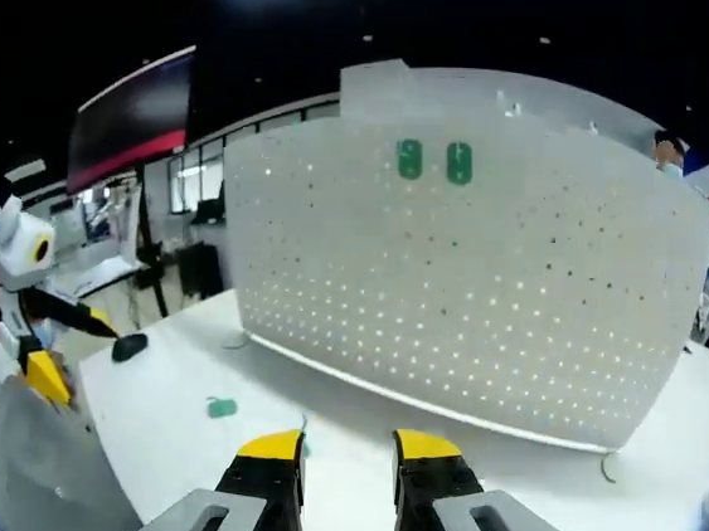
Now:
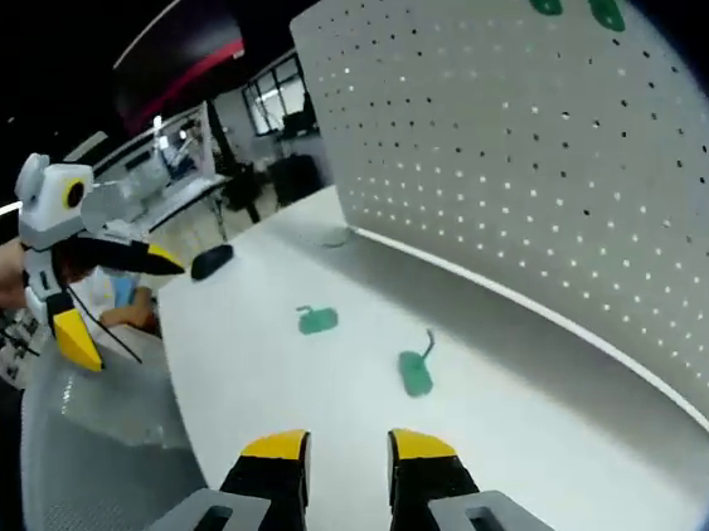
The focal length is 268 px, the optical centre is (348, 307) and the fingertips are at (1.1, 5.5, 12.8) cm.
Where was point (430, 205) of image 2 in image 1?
[308, 323]
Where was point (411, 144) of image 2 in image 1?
[298, 275]
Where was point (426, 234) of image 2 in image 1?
[304, 344]
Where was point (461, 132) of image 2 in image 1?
[336, 270]
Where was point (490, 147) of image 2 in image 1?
[361, 280]
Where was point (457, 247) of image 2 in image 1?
[329, 354]
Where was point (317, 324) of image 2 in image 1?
[222, 410]
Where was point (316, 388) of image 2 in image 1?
[224, 457]
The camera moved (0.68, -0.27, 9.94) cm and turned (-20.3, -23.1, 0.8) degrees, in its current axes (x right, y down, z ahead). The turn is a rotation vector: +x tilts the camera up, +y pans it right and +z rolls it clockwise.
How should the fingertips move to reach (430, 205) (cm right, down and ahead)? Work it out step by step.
Same point in image 1: (308, 323)
Lens distortion: too large to triangulate
Depth by eye ≈ 28.2 cm
Right of the camera ≈ 9.4 cm
Down from the camera ≈ -11.7 cm
From the fingertips = (right, down, depth) − fingertips = (9.4, -11.7, 28.2) − (1.1, 5.5, 12.8) = (8.3, -17.2, 15.4) cm
Between the fingers? no
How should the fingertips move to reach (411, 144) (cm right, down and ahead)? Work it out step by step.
Same point in image 1: (298, 275)
Lens distortion: too large to triangulate
Depth by eye ≈ 24.3 cm
Right of the camera ≈ 6.7 cm
Down from the camera ≈ -17.6 cm
From the fingertips = (right, down, depth) − fingertips = (6.7, -17.6, 24.3) − (1.1, 5.5, 12.8) = (5.6, -23.1, 11.5) cm
Between the fingers? no
